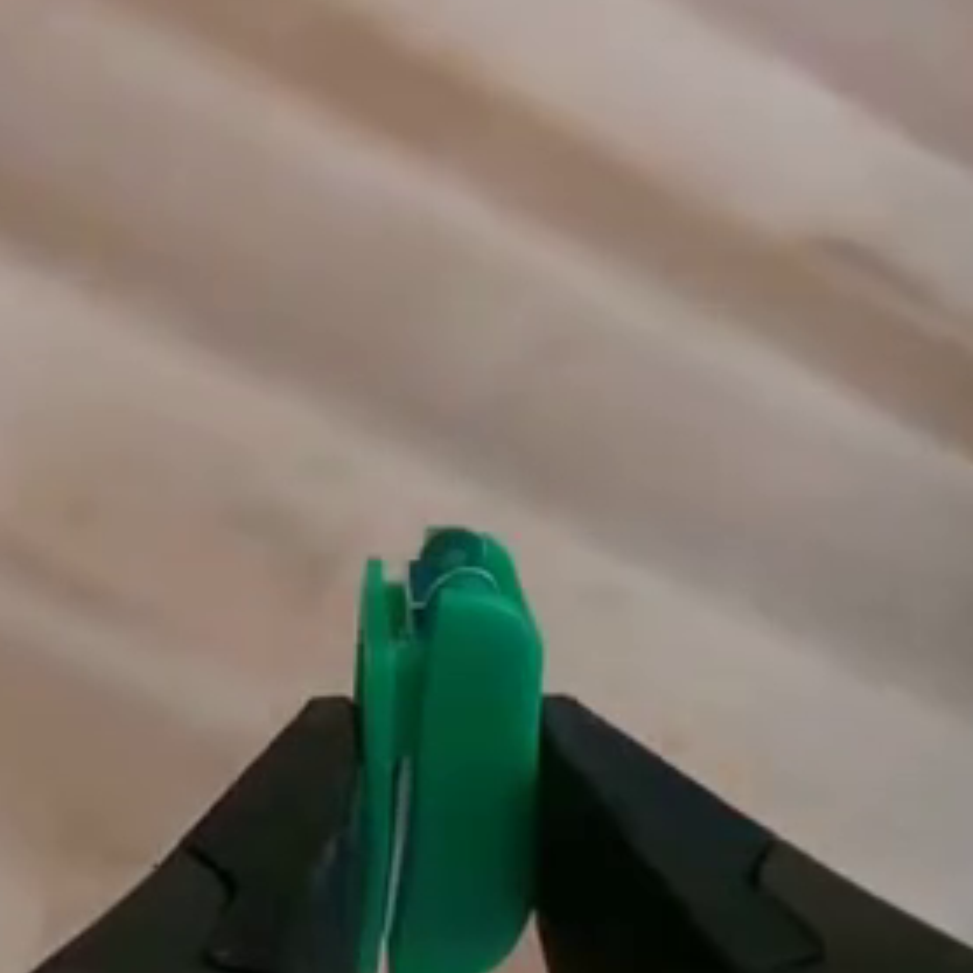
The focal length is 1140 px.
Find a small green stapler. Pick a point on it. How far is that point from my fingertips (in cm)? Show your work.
Where the fingertips would meet: pixel (448, 743), depth ≈ 10.9 cm
Small green stapler: pixel (453, 757), depth ≈ 9.1 cm
Ahead = object depth - fingertip depth = 9.1 - 10.9 = -1.8 cm
Right of the fingertips ≈ -0.1 cm
Down from the fingertips ≈ -0.2 cm
Straight-line distance = √(ahead² + right² + down²) = √((-1.8)² + (-0.1)² + (-0.2)²) = 1.8 cm
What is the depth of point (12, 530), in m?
0.184
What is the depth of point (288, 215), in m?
0.181
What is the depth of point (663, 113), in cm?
18.2
